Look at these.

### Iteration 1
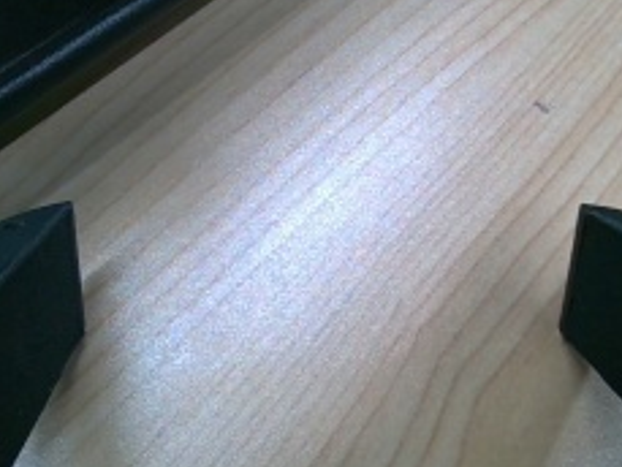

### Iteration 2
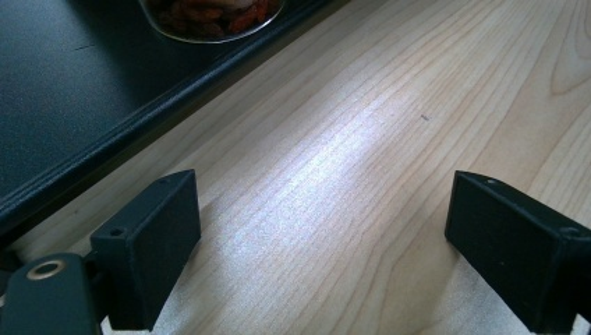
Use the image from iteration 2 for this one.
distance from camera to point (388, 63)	13.9 cm
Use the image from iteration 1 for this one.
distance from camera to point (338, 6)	13.5 cm
